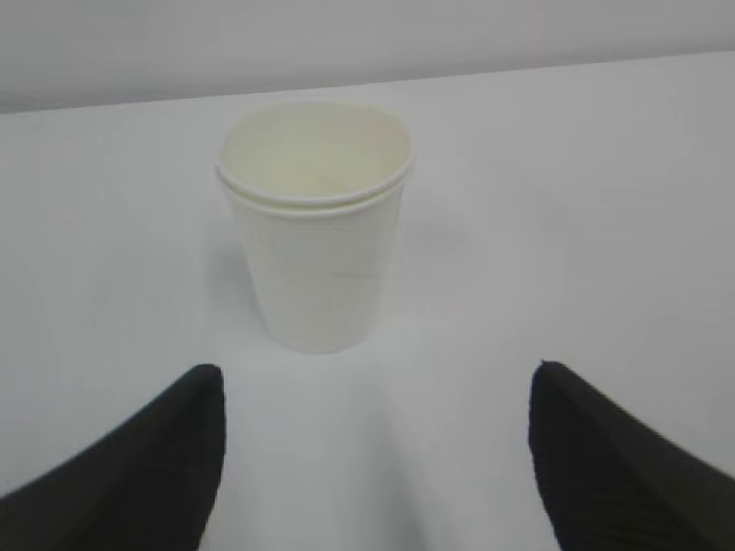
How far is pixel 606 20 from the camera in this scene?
1.662ft

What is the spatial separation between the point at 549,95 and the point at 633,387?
11.24 inches

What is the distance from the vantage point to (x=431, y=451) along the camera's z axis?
0.698 feet

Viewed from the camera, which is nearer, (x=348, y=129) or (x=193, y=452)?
(x=193, y=452)

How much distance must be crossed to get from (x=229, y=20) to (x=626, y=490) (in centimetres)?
42.5

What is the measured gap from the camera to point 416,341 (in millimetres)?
254

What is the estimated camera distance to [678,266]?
0.297m

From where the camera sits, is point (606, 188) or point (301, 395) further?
point (606, 188)

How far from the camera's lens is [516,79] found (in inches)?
18.70

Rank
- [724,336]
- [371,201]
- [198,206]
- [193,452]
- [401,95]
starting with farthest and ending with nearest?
[401,95]
[198,206]
[724,336]
[371,201]
[193,452]

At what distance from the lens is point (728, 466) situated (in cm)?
21.0

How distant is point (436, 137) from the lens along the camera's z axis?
1.308ft

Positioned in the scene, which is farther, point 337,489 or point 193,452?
point 337,489

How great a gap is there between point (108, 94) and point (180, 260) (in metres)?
0.220

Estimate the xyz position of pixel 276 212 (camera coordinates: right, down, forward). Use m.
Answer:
(-0.031, -0.015, 0.188)

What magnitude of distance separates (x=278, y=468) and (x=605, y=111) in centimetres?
36.4

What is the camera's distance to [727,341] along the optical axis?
258 millimetres

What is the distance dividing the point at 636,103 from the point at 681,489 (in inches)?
17.17

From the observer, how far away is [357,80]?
48.4cm

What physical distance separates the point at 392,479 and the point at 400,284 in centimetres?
10.3

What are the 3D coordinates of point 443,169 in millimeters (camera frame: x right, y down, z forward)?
(49, -57, 366)

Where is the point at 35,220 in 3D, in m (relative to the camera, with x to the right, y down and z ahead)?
(-0.183, -0.020, 0.313)

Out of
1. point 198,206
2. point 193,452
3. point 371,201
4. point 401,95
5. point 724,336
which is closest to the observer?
point 193,452
